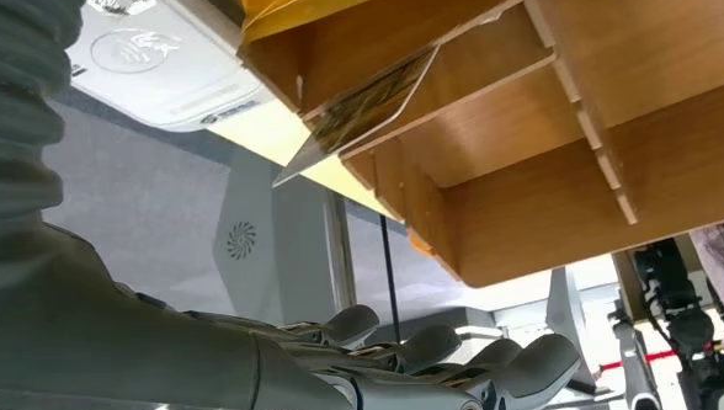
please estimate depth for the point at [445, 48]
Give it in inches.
8.3 inches
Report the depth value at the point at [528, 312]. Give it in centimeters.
580.6 centimeters
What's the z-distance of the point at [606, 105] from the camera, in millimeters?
252 millimeters
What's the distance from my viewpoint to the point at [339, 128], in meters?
0.183 meters
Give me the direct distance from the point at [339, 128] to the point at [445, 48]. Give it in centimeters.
6.1 centimeters
